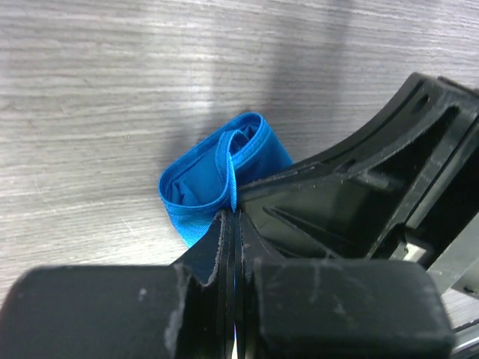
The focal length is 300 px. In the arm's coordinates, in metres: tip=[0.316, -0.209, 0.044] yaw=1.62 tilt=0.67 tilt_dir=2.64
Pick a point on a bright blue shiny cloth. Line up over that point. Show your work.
Bright blue shiny cloth: pixel (243, 152)
Where the gripper would land: (213, 196)
Error right in the picture ≈ 0.008 m
Error up in the picture ≈ 0.031 m
Picture right, in the arm's axes = (cos(yaw), sin(yaw)) = (cos(1.62), sin(1.62)) = (-0.049, 0.999)
Picture up, in the arm's axes = (-sin(yaw), cos(yaw)) = (-0.999, -0.049)
Move = error right * picture right + error up * picture up = 0.008 * (-0.049, 0.999) + 0.031 * (-0.999, -0.049) = (-0.031, 0.006) m
New position = tip + move = (0.316, -0.209) + (-0.031, 0.006) = (0.285, -0.203) m
Distance to move = sqrt((-0.031)^2 + 0.006^2) = 0.032 m
Lined up to begin with (within 0.02 m)? 0.032 >= 0.02, so no
